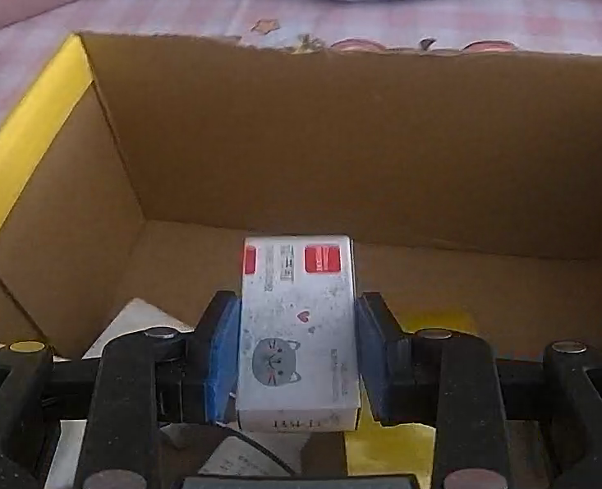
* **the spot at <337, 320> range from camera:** 0.140 metres.
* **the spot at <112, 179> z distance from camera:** 0.275 metres.
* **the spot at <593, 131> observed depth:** 0.209 metres.
